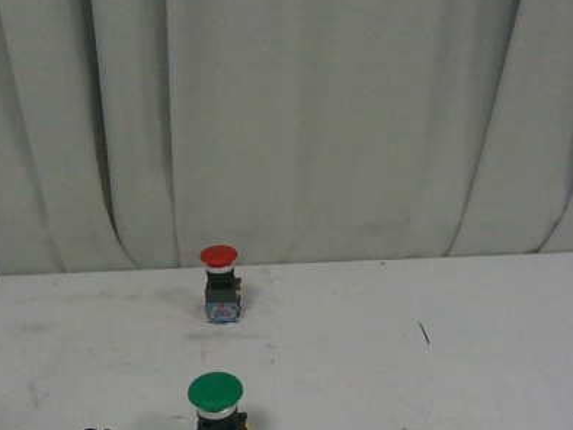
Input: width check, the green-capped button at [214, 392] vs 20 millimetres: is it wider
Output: Yes
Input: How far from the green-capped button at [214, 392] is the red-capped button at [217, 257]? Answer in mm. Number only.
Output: 212
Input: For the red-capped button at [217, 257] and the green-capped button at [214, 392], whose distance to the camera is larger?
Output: red-capped button
